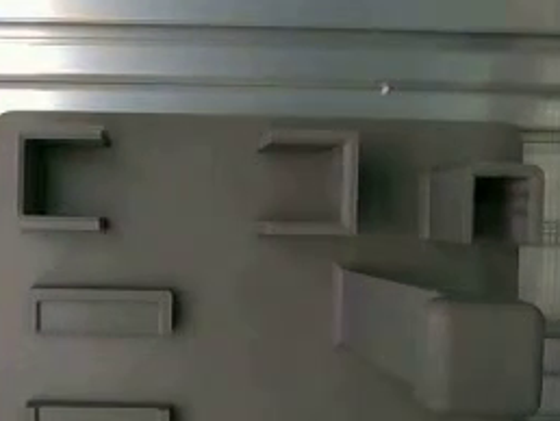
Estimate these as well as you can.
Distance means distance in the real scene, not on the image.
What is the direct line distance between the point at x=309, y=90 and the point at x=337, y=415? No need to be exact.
approx. 5 in
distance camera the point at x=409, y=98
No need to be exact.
approx. 15 in
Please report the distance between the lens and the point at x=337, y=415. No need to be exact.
approx. 14 in
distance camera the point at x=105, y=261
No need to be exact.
approx. 14 in
